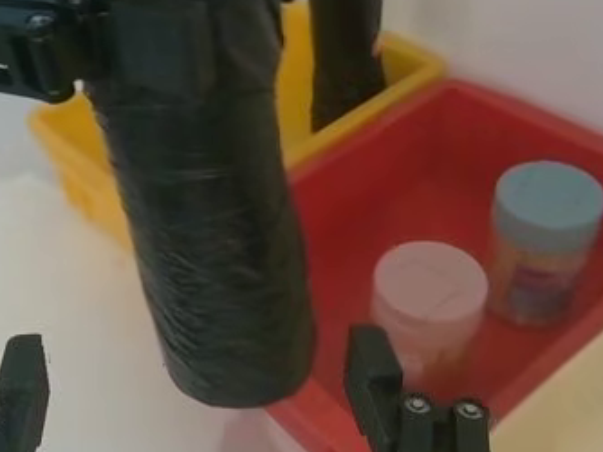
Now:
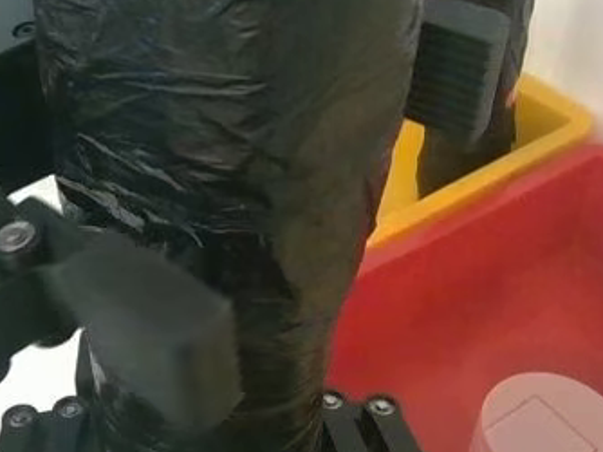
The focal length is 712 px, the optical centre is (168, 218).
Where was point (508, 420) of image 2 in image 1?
[393, 276]
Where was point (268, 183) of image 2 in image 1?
out of view
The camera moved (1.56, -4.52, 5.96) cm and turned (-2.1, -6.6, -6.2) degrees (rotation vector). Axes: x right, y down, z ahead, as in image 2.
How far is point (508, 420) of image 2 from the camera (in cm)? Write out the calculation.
Same point in image 1: (393, 276)
Lens distortion: small
Without the rotation = (393, 276) rotated by (2.1, 6.6, 6.2) degrees = (479, 281)
Parallax in y = 281 - 420 = -139 px
Pixels from centre = 281 - 218 = 63 px
Depth = (focal length * move down - pixels from centre * move ahead) / parallax = (712 * (-4.52) - 63 * 5.96) / (-139) = (-3218.24 - 375.48) / (-139) = -3593.72 / (-139) = 25.9 cm
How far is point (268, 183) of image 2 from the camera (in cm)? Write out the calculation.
Same point in image 1: out of view, so can't triangulate
Depth ~ 8.9 cm
